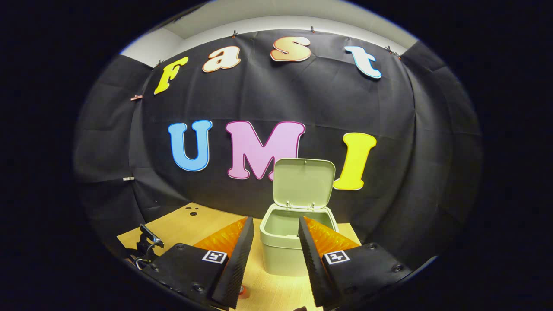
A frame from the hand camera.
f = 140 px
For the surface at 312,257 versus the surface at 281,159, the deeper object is the surface at 281,159.
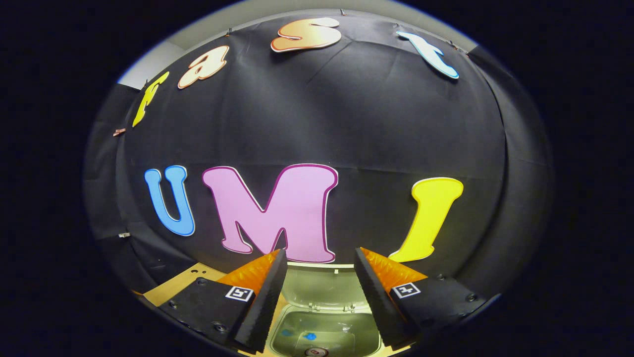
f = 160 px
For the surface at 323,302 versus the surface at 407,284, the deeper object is the surface at 323,302.
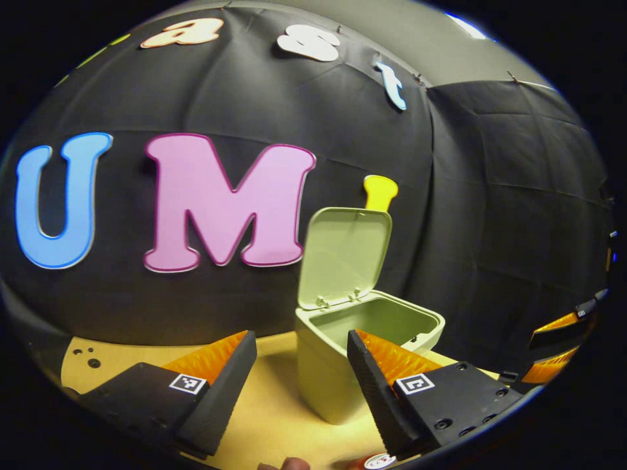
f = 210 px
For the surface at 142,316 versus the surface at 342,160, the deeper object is the surface at 342,160.
